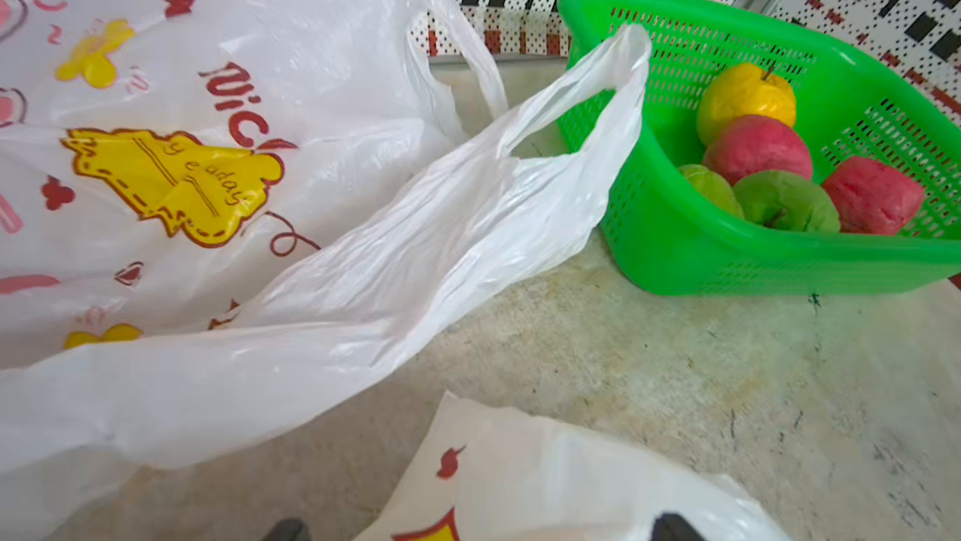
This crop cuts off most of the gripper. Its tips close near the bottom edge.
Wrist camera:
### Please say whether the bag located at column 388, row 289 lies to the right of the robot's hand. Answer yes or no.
no

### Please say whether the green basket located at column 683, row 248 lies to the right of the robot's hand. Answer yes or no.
yes

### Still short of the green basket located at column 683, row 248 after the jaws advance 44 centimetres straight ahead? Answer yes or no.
no

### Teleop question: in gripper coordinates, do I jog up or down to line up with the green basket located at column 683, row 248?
down

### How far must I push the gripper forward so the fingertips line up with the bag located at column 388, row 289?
around 9.6 centimetres

